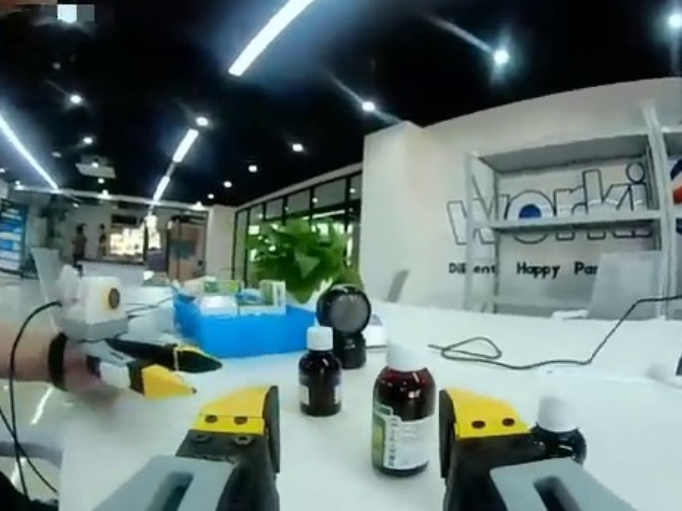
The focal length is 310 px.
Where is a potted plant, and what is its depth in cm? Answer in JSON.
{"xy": [299, 255], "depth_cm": 83.1}
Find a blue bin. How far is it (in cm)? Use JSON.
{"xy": [246, 335], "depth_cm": 50.0}
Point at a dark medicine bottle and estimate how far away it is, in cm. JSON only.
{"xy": [318, 368], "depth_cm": 31.1}
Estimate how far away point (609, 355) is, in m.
0.422
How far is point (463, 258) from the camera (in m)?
2.925
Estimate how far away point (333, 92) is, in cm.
306.1
